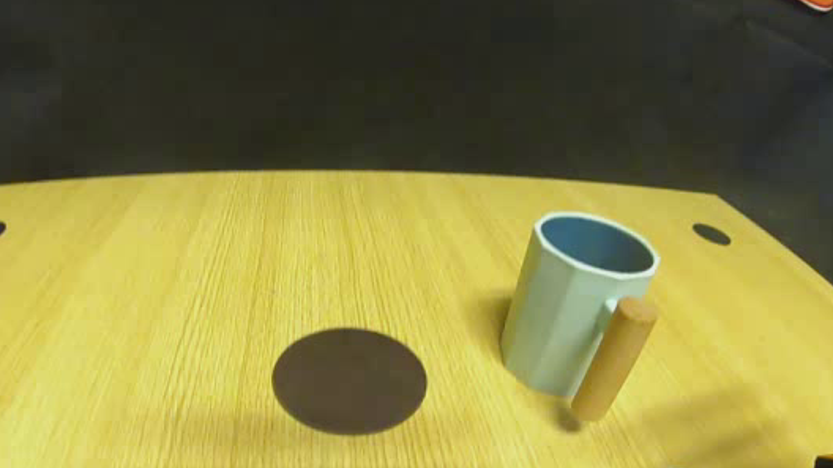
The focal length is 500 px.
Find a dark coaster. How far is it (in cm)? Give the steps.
Position in the image: (349, 380)
Endpoints: (272, 382), (426, 382)
Size in the image = 426 - 272 = 154 px
Physical size ~ 8.0 cm
Distance = focal length * physical size / size in the image = 500 * 8.0 / 154 = 26.0 cm
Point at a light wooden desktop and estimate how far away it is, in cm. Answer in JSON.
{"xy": [18, 408], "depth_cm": 21.0}
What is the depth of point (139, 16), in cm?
32.8
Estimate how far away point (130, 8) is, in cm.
32.1
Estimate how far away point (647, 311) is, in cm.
18.2
